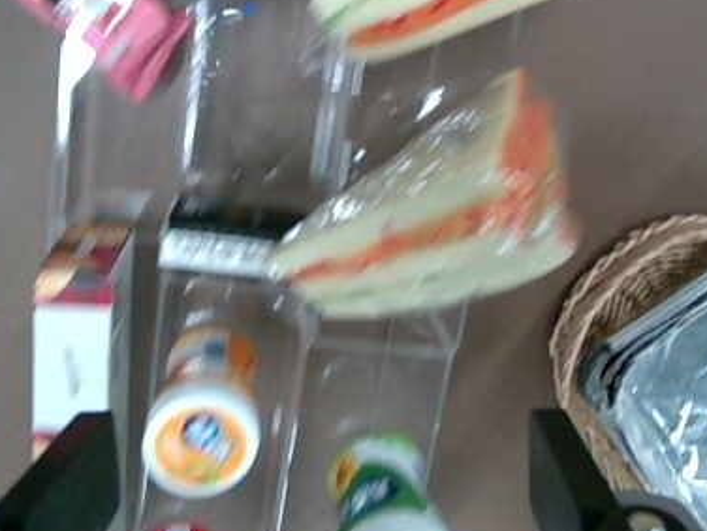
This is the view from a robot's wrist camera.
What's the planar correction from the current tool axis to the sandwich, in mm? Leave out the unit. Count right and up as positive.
(31, 20)
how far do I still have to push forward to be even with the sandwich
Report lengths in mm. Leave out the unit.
121
